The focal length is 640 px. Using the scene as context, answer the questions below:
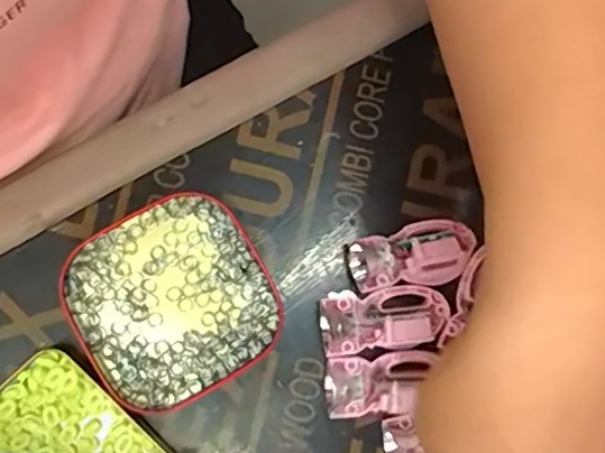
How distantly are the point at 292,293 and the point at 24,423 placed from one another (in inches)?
5.96

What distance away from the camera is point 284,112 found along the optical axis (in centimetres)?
36.1

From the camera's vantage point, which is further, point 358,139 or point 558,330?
point 358,139

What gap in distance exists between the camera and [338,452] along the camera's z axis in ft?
1.120

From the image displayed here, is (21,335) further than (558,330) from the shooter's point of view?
Yes

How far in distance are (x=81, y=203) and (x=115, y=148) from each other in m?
0.034

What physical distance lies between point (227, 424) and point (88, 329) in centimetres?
8.9

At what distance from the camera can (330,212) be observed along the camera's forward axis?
0.355 m

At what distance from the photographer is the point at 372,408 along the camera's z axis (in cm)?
33.1

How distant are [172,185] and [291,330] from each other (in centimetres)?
10.3

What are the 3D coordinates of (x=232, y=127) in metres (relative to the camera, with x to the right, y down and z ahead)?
(-0.039, -0.056, 0.357)

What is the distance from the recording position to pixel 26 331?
334mm

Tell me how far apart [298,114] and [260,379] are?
14.8cm

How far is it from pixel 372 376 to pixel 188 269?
0.113 meters

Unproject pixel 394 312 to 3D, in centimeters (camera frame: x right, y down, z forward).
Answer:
(4.8, 4.5, 33.2)

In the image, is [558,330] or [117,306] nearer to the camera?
[558,330]

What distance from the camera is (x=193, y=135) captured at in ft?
1.150

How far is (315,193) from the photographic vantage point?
14.03 inches

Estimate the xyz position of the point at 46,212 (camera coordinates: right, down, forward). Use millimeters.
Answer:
(-133, -7, 332)

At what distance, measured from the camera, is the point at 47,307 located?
0.338 metres

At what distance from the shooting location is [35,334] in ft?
1.096
